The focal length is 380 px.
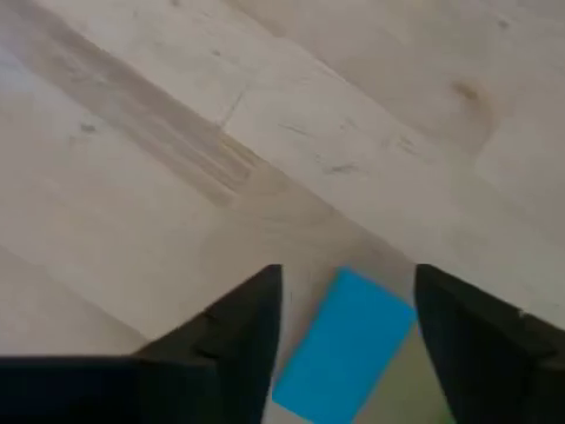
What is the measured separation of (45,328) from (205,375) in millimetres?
162

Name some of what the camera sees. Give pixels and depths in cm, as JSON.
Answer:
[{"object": "light blue block", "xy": [338, 346], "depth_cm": 16.4}]

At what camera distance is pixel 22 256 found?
176 millimetres

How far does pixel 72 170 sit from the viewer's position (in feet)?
0.563

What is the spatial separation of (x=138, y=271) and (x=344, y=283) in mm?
92

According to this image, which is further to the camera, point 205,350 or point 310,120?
point 310,120

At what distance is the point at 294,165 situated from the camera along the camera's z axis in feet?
0.560

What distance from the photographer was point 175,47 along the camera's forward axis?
0.166m

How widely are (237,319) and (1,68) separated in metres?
0.165

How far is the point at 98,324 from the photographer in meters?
0.179

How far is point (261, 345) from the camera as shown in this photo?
0.081m

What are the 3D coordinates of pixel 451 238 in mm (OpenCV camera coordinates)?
(79, 12, 173)

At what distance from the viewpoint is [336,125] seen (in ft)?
0.553

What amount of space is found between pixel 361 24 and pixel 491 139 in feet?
0.256

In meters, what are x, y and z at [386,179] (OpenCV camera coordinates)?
(0.048, -0.015, 0.171)

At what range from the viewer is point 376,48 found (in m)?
0.165

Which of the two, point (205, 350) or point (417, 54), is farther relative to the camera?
point (417, 54)
